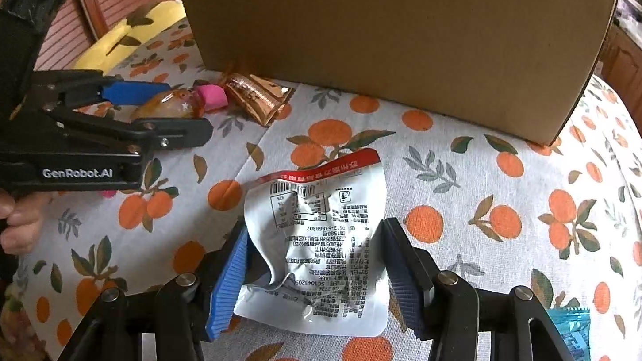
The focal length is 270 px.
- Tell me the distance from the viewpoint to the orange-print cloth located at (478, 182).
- Measured from the camera, the orange-print cloth located at (478, 182) is 135 mm away.
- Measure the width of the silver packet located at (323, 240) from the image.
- To fit around the silver packet located at (323, 240), the fingers should spread 53 mm.
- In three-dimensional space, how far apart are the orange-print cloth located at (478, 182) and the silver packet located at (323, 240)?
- Going straight from the orange-print cloth located at (478, 182) to the silver packet located at (323, 240) covers 98 mm.
